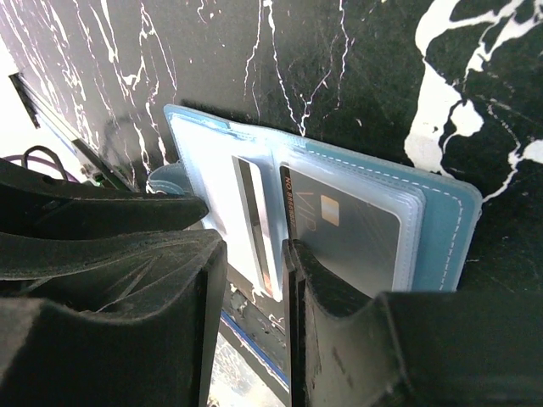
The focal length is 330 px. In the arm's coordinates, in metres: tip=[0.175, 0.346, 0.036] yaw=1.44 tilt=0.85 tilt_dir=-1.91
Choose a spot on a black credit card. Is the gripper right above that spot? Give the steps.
Black credit card: pixel (351, 235)
Spot straight below the gripper: (270, 233)
Gap right in the picture ≈ 0.039 m
Gap up in the picture ≈ 0.026 m
Picture right, in the arm's axes = (cos(yaw), sin(yaw)) = (cos(1.44), sin(1.44)) = (0.130, 0.991)
Picture up, in the arm's axes = (-sin(yaw), cos(yaw)) = (-0.991, 0.130)
Move = gap right × picture right + gap up × picture up = 0.039 × (0.130, 0.991) + 0.026 × (-0.991, 0.130) = (-0.021, 0.042) m
New position = tip + move = (0.175, 0.346) + (-0.021, 0.042) = (0.154, 0.388) m
Distance to move = √((-0.021)² + 0.042²) = 0.047 m
Lined up (within 0.02 m)? 0.047 ≥ 0.02, so no
